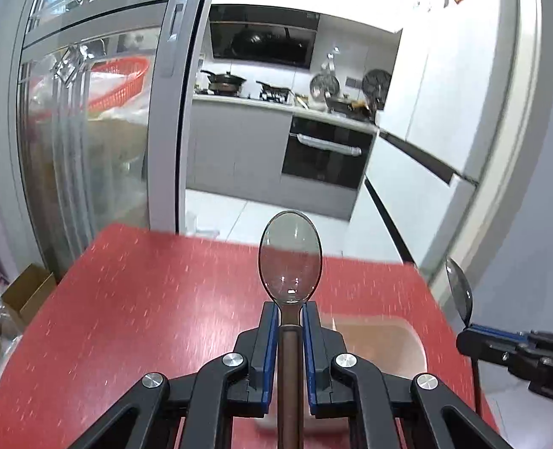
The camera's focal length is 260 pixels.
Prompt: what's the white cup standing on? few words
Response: a red tabletop

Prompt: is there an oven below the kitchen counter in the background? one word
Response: Yes

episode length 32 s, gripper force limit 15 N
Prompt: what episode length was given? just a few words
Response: 32 s

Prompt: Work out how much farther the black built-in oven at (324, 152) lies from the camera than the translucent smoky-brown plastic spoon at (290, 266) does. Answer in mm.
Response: 1683

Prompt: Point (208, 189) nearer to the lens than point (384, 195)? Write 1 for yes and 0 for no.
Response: 0

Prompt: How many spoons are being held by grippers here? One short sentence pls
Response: Two spoons are being held by grippers.

